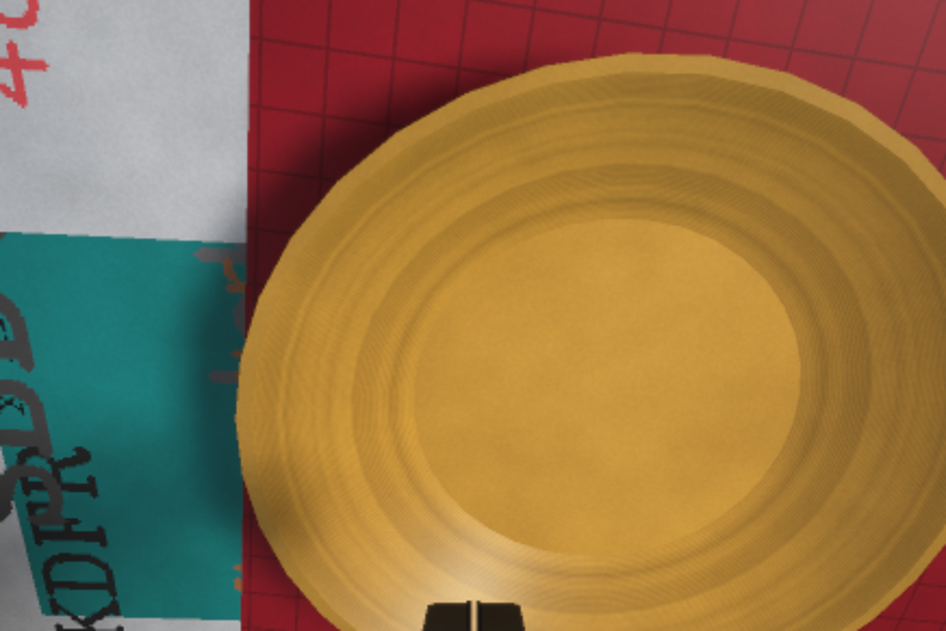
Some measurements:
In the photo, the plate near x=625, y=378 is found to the right of the gripper.
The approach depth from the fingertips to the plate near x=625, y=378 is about 69 mm.
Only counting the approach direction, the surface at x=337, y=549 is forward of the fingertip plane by 54 mm.
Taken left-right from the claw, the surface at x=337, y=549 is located 32 mm left.
